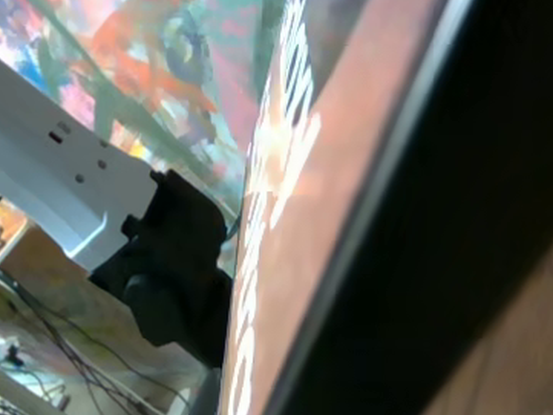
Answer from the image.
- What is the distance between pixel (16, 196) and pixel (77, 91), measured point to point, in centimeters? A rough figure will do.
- 85 cm.
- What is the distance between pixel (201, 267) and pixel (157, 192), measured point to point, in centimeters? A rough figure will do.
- 6 cm.
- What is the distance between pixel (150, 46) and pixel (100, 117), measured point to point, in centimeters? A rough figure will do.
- 24 cm.
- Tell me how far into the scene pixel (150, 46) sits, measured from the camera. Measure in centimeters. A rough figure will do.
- 90 cm.
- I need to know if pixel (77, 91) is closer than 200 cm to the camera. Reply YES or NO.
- YES.
